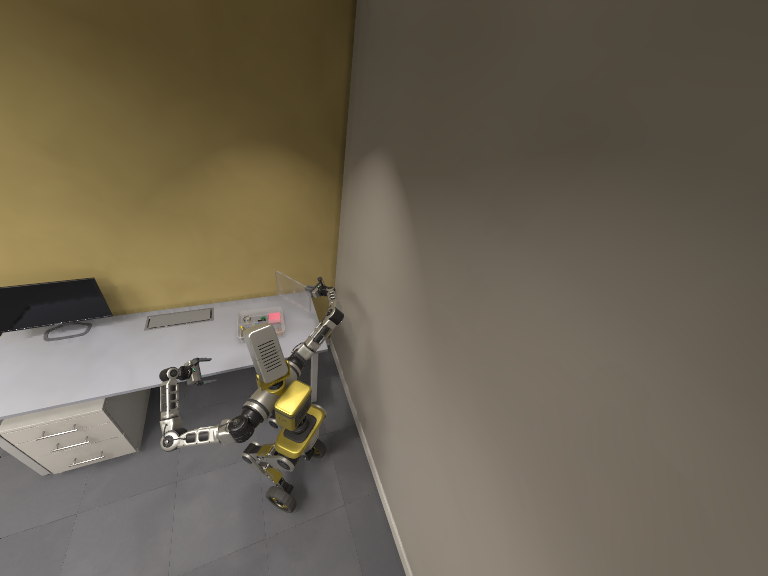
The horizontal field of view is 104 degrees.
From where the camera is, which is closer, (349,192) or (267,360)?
(267,360)

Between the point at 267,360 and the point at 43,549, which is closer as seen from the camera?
the point at 267,360

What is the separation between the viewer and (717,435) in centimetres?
46.2

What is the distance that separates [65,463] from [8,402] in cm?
62.0

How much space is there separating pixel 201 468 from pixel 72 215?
1733 mm

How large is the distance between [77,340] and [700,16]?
2.79 m

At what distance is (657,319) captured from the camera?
0.51 metres

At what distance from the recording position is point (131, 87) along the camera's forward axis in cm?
135.4

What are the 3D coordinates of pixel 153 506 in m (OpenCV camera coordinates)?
(-1.433, 1.358, 1.854)

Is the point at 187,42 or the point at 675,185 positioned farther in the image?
the point at 187,42

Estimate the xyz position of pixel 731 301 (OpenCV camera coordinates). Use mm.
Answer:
(501, 19, 430)

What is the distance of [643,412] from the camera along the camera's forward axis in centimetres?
55.0

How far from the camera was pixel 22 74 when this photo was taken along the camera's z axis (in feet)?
3.98

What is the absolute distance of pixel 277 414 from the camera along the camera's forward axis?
143.1 centimetres

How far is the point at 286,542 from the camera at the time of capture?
1.82m

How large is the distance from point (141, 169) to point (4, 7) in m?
0.63

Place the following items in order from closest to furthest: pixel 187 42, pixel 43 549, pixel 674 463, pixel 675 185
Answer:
pixel 675 185, pixel 674 463, pixel 187 42, pixel 43 549

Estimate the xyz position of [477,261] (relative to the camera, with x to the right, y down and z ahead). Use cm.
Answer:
(28.4, -8.0, 90.6)

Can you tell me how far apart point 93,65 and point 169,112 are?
0.28 metres

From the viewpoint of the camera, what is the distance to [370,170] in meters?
1.56

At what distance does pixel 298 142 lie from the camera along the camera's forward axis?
1.76 m

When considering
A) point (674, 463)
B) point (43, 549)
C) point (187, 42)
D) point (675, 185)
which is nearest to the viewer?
point (675, 185)

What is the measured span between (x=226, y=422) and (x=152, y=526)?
117.2 cm
